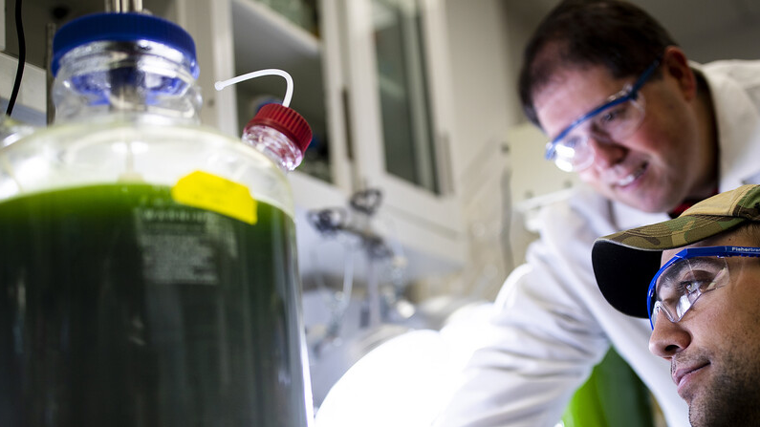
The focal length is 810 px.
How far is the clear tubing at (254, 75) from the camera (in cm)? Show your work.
Edge pixels: (214, 82), (291, 100)
True size ~ 8.1 cm
Size in the image = sqrt((291 - 214)**2 + (100 - 82)**2) = 79 px
Depth = focal length * true size / size in the image = 810 * 8.1 / 79 = 83.1 cm
